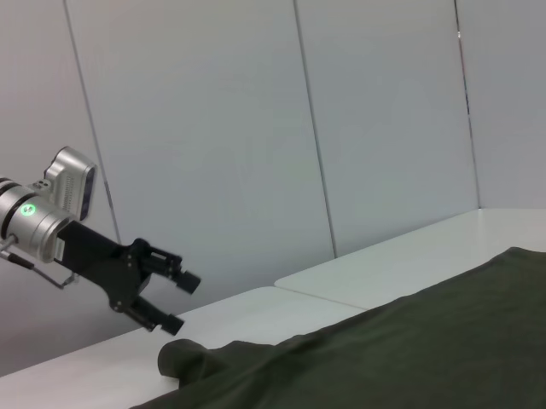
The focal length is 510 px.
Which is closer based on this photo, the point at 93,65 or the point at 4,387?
the point at 4,387

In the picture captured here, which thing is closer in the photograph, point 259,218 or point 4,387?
point 4,387

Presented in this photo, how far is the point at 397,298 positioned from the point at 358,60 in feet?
1.767

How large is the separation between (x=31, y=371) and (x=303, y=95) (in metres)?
0.649

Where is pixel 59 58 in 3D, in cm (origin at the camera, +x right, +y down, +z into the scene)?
(-32.9, -22.2, 78.4)

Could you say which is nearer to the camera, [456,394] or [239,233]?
[456,394]

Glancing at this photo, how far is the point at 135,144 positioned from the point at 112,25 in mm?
187

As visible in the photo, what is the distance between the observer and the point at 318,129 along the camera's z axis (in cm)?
101.6

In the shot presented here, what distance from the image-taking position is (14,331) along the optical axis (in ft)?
2.534

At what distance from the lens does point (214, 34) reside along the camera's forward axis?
2.950 feet

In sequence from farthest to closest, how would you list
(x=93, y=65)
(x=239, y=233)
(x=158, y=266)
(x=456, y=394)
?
(x=239, y=233), (x=93, y=65), (x=158, y=266), (x=456, y=394)

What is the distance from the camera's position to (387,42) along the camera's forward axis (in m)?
1.085

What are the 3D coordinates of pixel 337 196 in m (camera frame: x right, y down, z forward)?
(0.120, -0.019, 1.049)

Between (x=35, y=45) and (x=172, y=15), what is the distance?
8.66 inches

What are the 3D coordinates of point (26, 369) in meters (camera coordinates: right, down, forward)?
(-0.350, 0.227, 0.724)

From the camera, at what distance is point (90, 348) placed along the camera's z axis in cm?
76.1

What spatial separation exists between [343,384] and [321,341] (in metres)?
0.110

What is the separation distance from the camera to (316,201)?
1.024 meters

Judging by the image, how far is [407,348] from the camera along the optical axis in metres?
0.559

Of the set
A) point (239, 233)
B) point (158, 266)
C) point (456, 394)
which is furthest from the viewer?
point (239, 233)

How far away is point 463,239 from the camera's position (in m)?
1.000

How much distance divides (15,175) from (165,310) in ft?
1.041

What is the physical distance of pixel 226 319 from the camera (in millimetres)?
775
